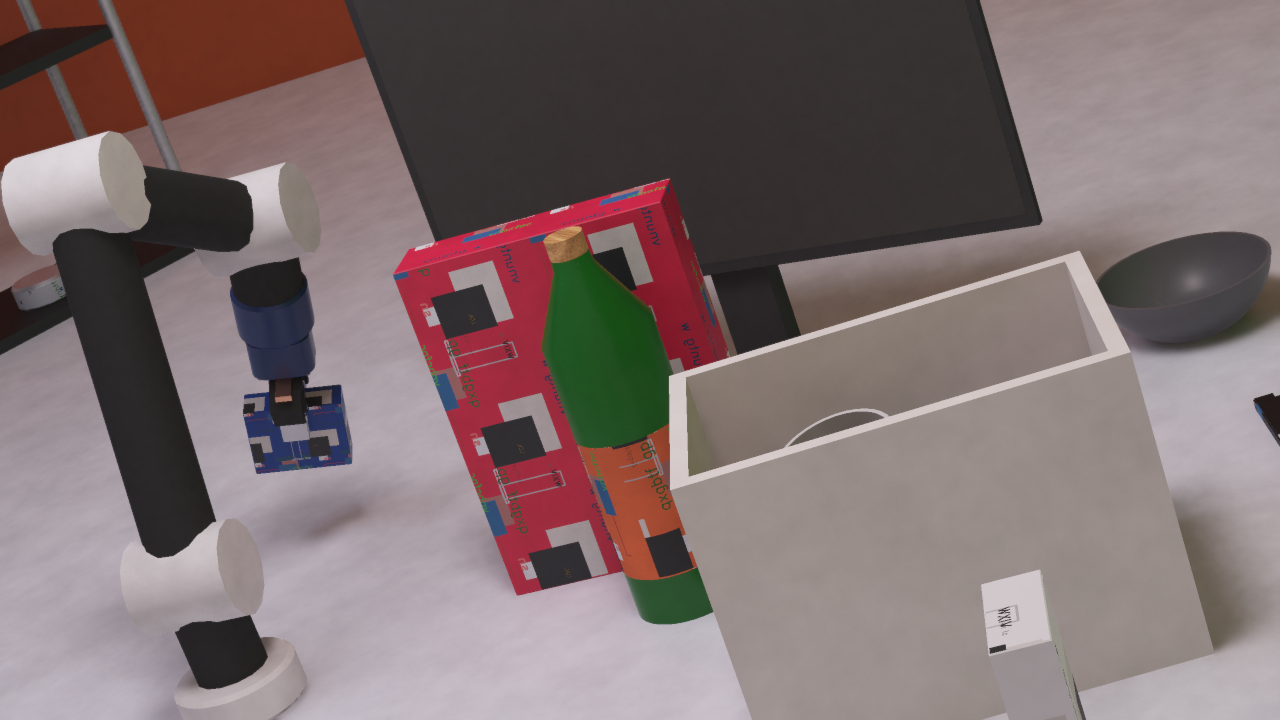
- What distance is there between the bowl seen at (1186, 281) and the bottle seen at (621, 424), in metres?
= 0.6
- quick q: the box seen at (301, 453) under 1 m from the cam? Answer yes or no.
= no
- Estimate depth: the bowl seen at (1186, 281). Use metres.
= 2.1
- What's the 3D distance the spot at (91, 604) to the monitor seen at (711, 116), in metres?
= 0.8
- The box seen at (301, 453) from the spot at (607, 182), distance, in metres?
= 0.4
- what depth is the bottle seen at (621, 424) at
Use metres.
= 1.8
